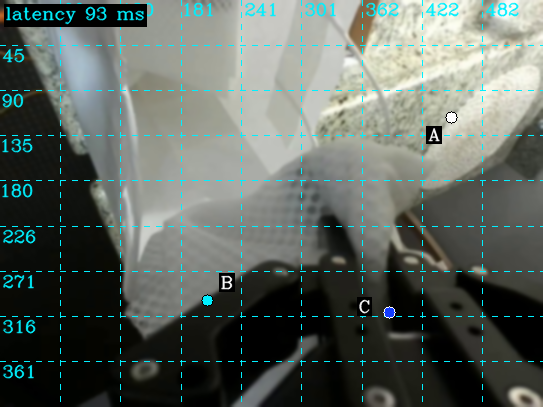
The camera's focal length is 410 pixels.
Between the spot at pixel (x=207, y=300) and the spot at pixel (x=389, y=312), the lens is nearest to the spot at pixel (x=207, y=300).
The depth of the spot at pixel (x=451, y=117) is 35.3 inches.
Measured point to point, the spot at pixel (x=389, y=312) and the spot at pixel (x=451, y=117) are 34.4 inches apart.
